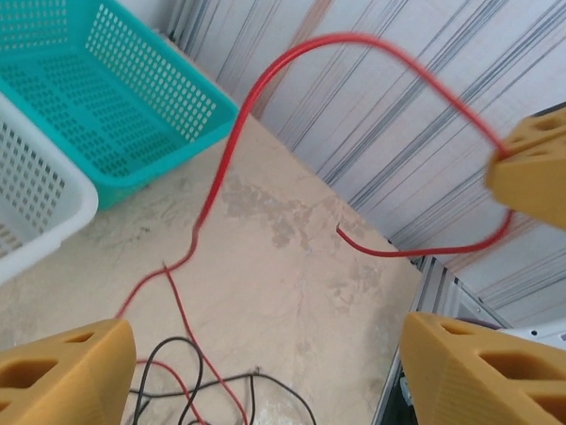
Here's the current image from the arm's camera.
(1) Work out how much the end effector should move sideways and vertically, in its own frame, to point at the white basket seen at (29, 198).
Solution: left 24.0 centimeters, then down 9.3 centimeters
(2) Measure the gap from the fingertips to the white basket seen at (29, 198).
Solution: 36.8 centimeters
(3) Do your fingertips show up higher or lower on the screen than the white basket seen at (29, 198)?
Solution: lower
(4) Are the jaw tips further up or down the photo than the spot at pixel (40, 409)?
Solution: up
